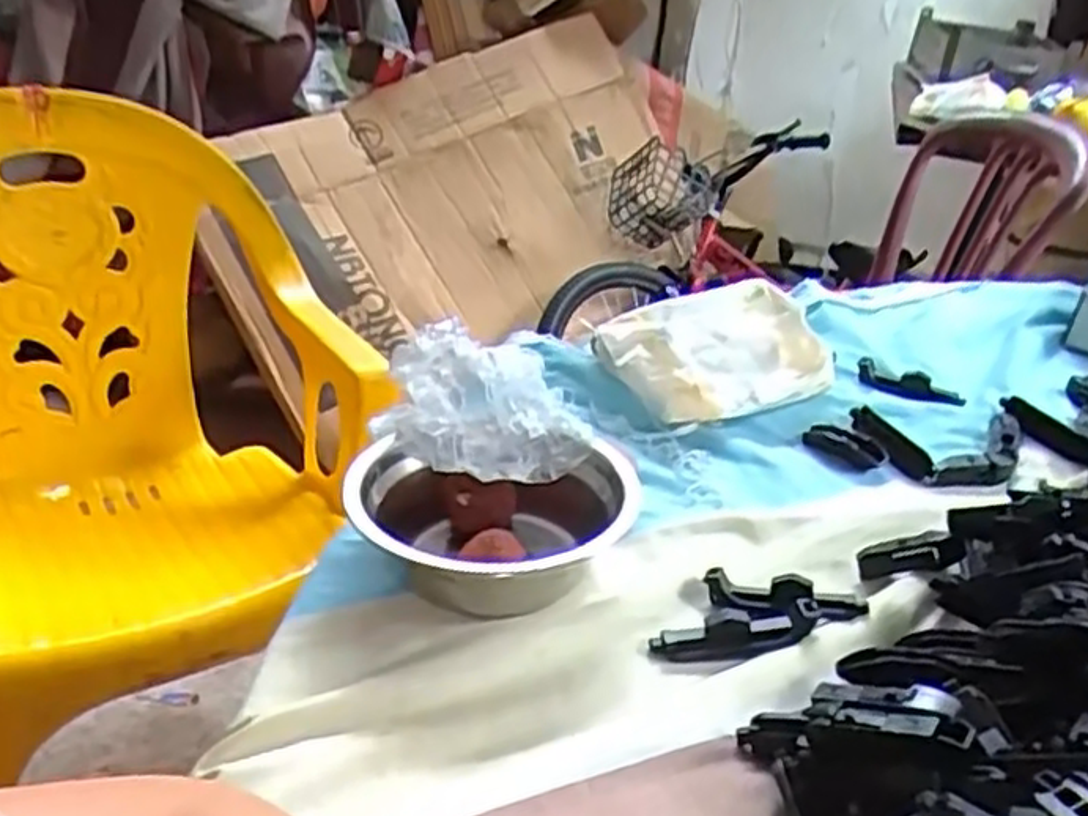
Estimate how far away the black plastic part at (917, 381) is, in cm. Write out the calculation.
Endpoints: (857, 369), (964, 399)
Real span ≈ 7.6 cm
Apparent span = √((964 - 857)² + (399 - 369)²) = 111 px
Focal length ≈ 990 px
Distance = focal length · real span / apparent span = 990 · 7.6 / 111 = 67.8 cm
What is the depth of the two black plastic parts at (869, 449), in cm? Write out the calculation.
Endpoints: (810, 426), (932, 480)
Real span ≈ 8.1 cm
Apparent span = √((932 - 810)² + (480 - 426)²) = 133 px
Distance = focal length · real span / apparent span = 990 · 8.1 / 133 = 60.3 cm
